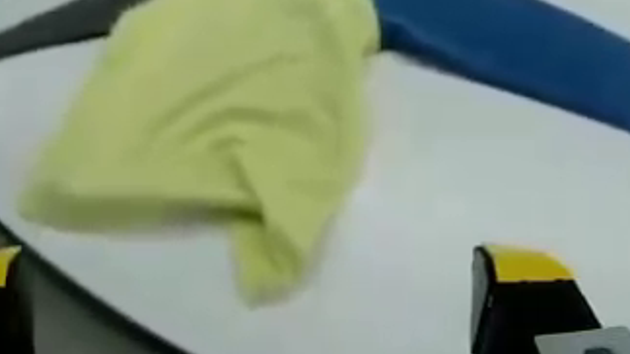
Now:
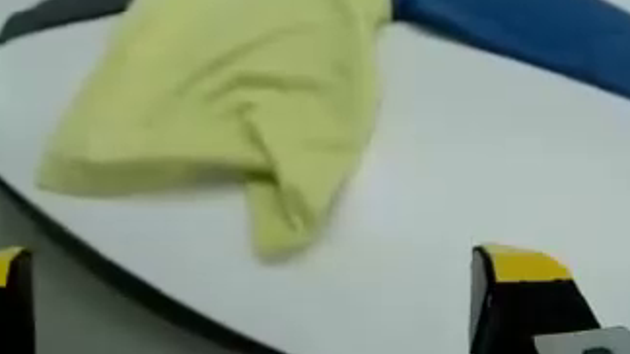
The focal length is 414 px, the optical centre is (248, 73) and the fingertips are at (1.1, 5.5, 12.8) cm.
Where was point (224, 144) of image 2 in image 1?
[209, 180]
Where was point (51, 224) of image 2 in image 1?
[36, 258]
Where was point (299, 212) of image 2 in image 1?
[285, 252]
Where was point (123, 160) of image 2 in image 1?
[107, 193]
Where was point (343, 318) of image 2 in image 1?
out of view
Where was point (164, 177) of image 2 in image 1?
[148, 214]
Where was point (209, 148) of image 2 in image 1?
[193, 184]
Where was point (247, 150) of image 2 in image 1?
[233, 187]
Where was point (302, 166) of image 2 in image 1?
[288, 204]
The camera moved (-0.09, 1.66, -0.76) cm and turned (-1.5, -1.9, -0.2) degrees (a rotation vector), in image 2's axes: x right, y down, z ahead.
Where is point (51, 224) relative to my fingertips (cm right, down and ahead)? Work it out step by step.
Same point in image 1: (36, 258)
Lens distortion: too large to triangulate
Depth: about 30.8 cm
Right of the camera: about -16.8 cm
Down from the camera: about 12.9 cm
Offset = (right, down, depth) - fingertips = (-16.8, 12.9, 30.8) - (1.1, 5.5, 12.8) = (-17.9, 7.4, 18.0) cm
If I closed now, would that point be between the fingertips? no
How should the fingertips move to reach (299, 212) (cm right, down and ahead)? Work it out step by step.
Same point in image 1: (285, 252)
Lens distortion: too large to triangulate
Depth: about 22.8 cm
Right of the camera: about 3.0 cm
Down from the camera: about 8.0 cm
Offset = (right, down, depth) - fingertips = (3.0, 8.0, 22.8) - (1.1, 5.5, 12.8) = (1.9, 2.5, 10.0) cm
If I closed now, would that point be between the fingertips? no
